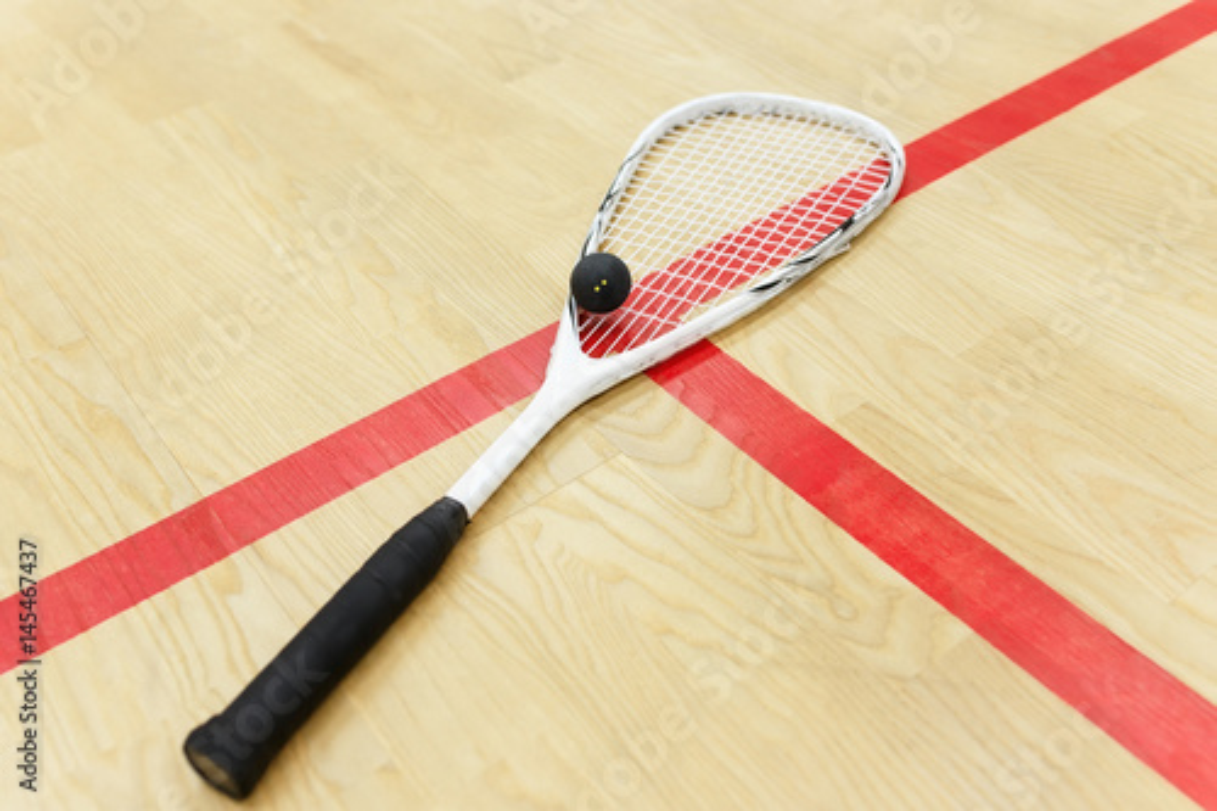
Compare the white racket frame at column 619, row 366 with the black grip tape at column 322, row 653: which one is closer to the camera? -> The black grip tape sits closer.
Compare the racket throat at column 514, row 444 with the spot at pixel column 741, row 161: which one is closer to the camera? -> The racket throat at column 514, row 444 sits closer.
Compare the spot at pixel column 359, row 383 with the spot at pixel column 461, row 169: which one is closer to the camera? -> The spot at pixel column 359, row 383 sits closer.
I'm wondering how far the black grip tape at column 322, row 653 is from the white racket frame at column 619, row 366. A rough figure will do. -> Estimated: 279 mm.
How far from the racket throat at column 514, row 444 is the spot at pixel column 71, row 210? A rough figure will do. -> Estimated: 446 mm.
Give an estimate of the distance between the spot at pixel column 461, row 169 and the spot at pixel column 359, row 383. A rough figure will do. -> Best guess: 255 mm.
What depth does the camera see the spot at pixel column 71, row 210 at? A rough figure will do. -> 1267 mm, roughly.
